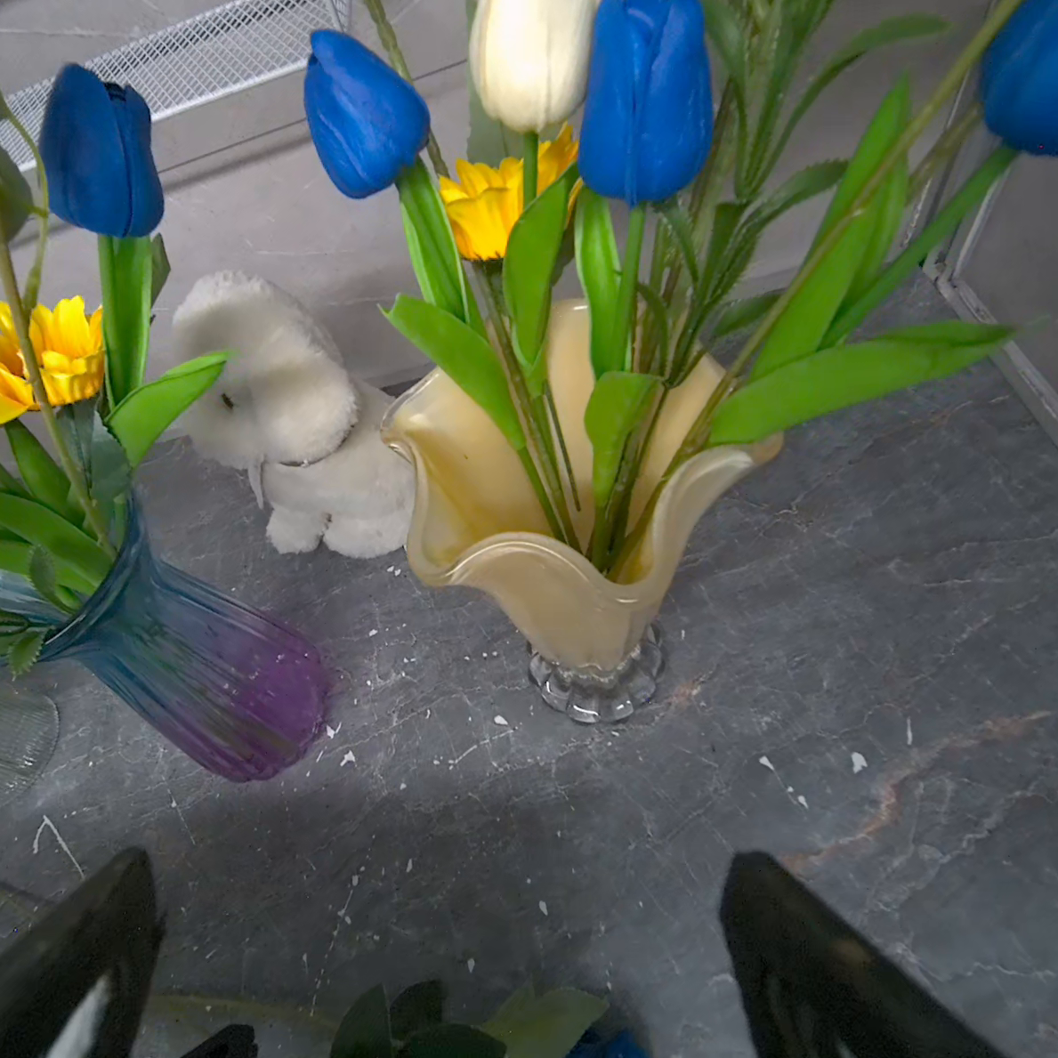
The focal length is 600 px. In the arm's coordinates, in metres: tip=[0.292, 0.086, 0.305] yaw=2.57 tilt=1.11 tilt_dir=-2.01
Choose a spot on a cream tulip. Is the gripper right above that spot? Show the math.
Cream tulip: pixel (545, 60)
Where the gripper would land: (594, 966)
Offset right in the picture ≈ 0.035 m, after correcting for the viewing angle (in raw pixels, the point is left of the landing spot)
Offset up in the picture ≈ 0.162 m
Picture right, in the arm's axes = (cos(yaw), sin(yaw)) = (cos(2.57), sin(2.57)) = (-0.841, 0.541)
Picture up, in the arm's axes = (-sin(yaw), cos(yaw)) = (-0.541, -0.841)
Move = offset right · picture right + offset up · picture up = 0.035 · (-0.841, 0.541) + 0.162 · (-0.541, -0.841) = (-0.117, -0.117) m
Target = tip + move = (0.292, 0.086) + (-0.117, -0.117) = (0.175, -0.031) m
Length of the move = √((-0.117)² + (-0.117)²) = 0.165 m
Lined up (within 0.02 m)? 0.165 ≥ 0.02, so no
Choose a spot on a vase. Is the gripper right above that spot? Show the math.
Vase: pixel (532, 572)
Where the gripper would land: (594, 966)
Offset right in the picture ≈ 0.007 m, after correcting for the viewing angle (in raw pixels, the point is left of the landing spot)
Offset up in the picture ≈ 0.101 m
Picture right, in the arm's axes = (cos(yaw), sin(yaw)) = (cos(2.57), sin(2.57)) = (-0.841, 0.541)
Picture up, in the arm's axes = (-sin(yaw), cos(yaw)) = (-0.541, -0.841)
Move = offset right · picture right + offset up · picture up = 0.007 · (-0.841, 0.541) + 0.101 · (-0.541, -0.841) = (-0.061, -0.081) m
Target = tip + move = (0.292, 0.086) + (-0.061, -0.081) = (0.231, 0.005) m
Length of the move = √((-0.061)² + (-0.081)²) = 0.101 m
Lined up (within 0.02 m)? 0.101 ≥ 0.02, so no
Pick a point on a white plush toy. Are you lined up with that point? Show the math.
White plush toy: pixel (283, 420)
Where the gripper would land: (594, 966)
Offset right in the picture ≈ -0.137 m
Offset up in the picture ≈ 0.247 m
Picture right, in the arm's axes = (cos(yaw), sin(yaw)) = (cos(2.57), sin(2.57)) = (-0.841, 0.541)
Picture up, in the arm's axes = (-sin(yaw), cos(yaw)) = (-0.541, -0.841)
Move = offset right · picture right + offset up · picture up = -0.137 · (-0.841, 0.541) + 0.247 · (-0.541, -0.841) = (-0.018, -0.282) m
Target = tip + move = (0.292, 0.086) + (-0.018, -0.282) = (0.274, -0.196) m
Length of the move = √((-0.018)² + (-0.282)²) = 0.283 m
Lined up (within 0.02 m)? 0.283 ≥ 0.02, so no
